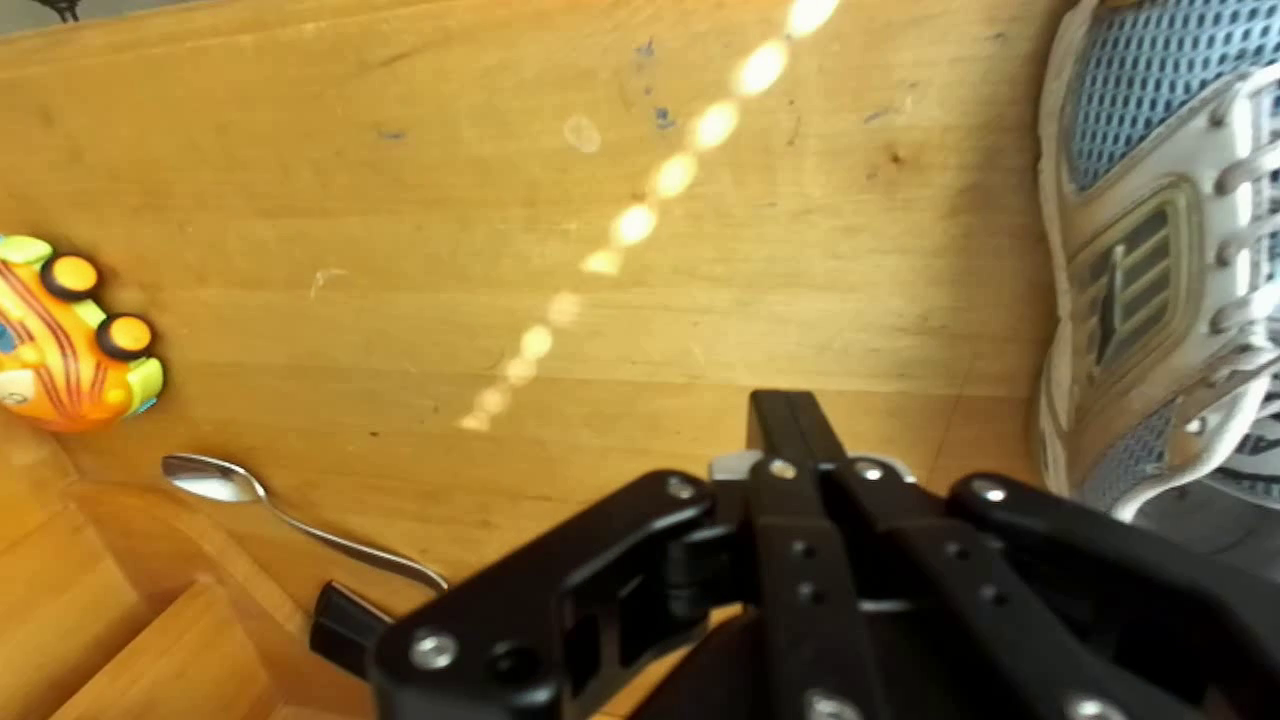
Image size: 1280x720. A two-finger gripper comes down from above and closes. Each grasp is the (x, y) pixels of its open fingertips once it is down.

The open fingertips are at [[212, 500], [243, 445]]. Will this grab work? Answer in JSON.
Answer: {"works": true}

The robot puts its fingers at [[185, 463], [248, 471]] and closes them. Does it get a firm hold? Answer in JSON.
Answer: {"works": false, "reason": "slips"}

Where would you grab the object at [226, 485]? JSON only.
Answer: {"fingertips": [[223, 429], [225, 510]]}

